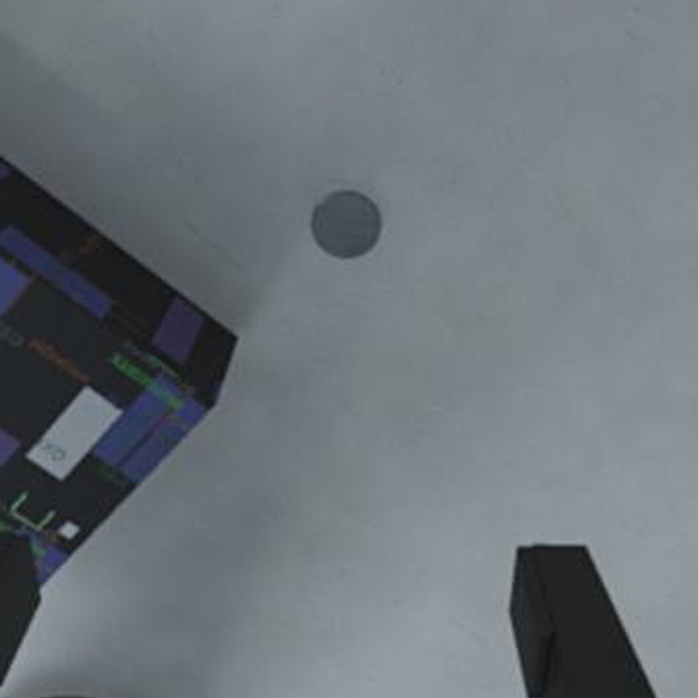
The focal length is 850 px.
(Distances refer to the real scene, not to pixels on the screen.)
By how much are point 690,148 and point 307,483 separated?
151 millimetres

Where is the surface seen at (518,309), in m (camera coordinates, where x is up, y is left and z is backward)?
(0.012, -0.049, -0.244)

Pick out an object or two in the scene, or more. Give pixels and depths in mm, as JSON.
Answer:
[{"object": "coin", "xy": [346, 224], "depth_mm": 232}]

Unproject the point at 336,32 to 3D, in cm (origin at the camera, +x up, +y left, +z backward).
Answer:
(8.0, 0.3, -21.0)

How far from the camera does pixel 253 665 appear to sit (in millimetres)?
314

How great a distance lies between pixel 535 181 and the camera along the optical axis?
0.227 metres

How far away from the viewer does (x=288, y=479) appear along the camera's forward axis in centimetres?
27.5

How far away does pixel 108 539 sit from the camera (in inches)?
11.40

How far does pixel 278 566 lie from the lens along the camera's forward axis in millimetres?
292

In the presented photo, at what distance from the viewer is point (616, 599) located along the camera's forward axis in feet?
0.963

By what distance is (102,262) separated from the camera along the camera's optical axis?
0.226 meters

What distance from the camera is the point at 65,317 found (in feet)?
0.679
